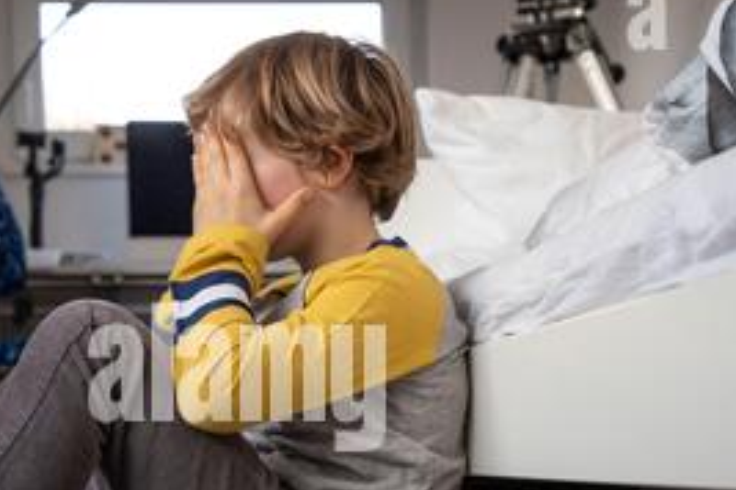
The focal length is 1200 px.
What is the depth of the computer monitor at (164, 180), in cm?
277.7
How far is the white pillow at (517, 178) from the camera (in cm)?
166.3
